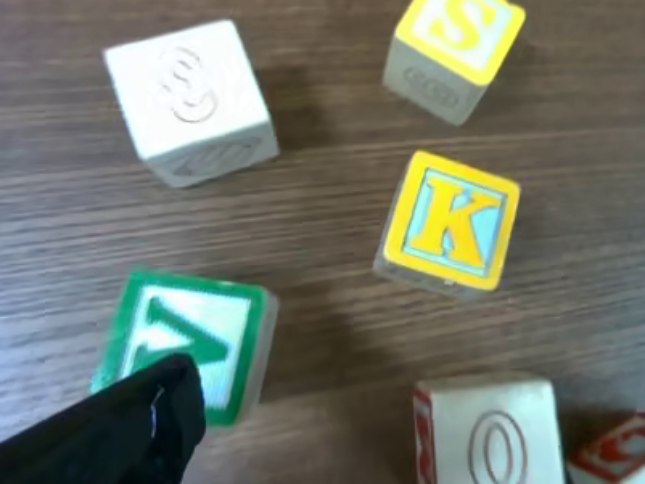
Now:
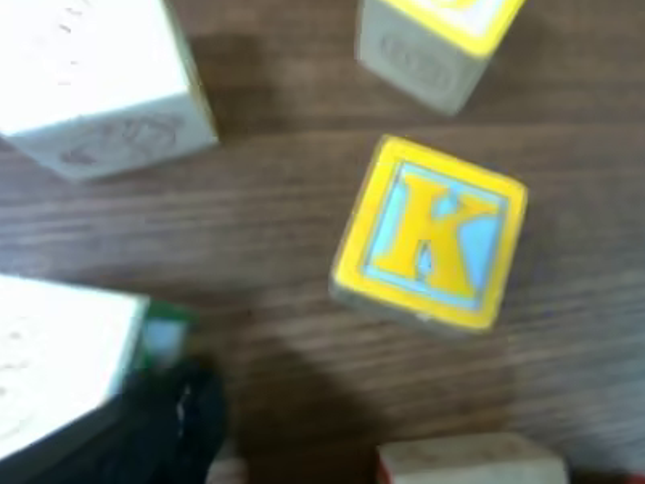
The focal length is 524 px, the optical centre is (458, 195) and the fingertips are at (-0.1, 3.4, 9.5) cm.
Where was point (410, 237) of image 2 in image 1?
[436, 224]
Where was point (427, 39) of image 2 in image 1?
[441, 72]
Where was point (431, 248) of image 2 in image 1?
[451, 232]
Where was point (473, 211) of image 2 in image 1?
[481, 204]
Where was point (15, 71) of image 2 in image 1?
[148, 111]
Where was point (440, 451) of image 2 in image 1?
[461, 380]
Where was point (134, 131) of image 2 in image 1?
[224, 150]
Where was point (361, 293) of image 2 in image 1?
[402, 266]
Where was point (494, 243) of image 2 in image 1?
[497, 228]
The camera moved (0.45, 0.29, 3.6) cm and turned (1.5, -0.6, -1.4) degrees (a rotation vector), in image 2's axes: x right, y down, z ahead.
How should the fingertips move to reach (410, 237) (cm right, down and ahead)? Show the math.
In image 1: (436, 224)
Lens distortion: small
Without the rotation = (436, 224) rotated by (-1.5, 0.6, 1.4) degrees = (441, 237)
Parallax in x = 441 - 410 = 31 px
Pixels from centre = 441 - 458 = -17 px
Depth = (focal length · move right - pixels from centre · move ahead) / parallax = (524 · 0.45 - (-17) · 3.6) / 31 = (235.8 - (-61.2)) / 31 = 297 / 31 = 9.6 cm
Right of the camera = (x - centre x) · depth / focal length = (410 - 458) · 9.6 / 524 = -0.9 cm
Down from the camera = (y - centre y) · depth / focal length = (237 - 195) · 9.6 / 524 = 0.8 cm
Offset = (right, down, depth) - fingertips = (-0.9, 0.8, 9.6) - (-0.1, 3.4, 9.5) = (-0.8, -2.6, 0.1) cm
If I closed now, would that point be between the fingertips? no
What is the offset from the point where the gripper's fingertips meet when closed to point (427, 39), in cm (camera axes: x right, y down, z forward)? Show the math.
In image 1: (441, 72)
Lens distortion: small
Without the rotation = (441, 72) rotated by (-1.5, 0.6, 1.4) degrees = (449, 86)
Parallax in y = 86 - 39 = 47 px
Pixels from centre = 86 - 195 = -109 px
Depth = (focal length · move down - pixels from centre · move ahead) / parallax = (524 · 0.29 - (-109) · 3.6) / 47 = (151.96 - (-392.4)) / 47 = 544.36 / 47 = 11.6 cm
Right of the camera = (x - centre x) · depth / focal length = (427 - 458) · 11.6 / 524 = -0.7 cm
Down from the camera = (y - centre y) · depth / focal length = (39 - 195) · 11.6 / 524 = -3.5 cm
Offset = (right, down, depth) - fingertips = (-0.7, -3.5, 11.6) - (-0.1, 3.4, 9.5) = (-0.6, -6.9, 2.1) cm
If I closed now, would that point be between the fingertips? no
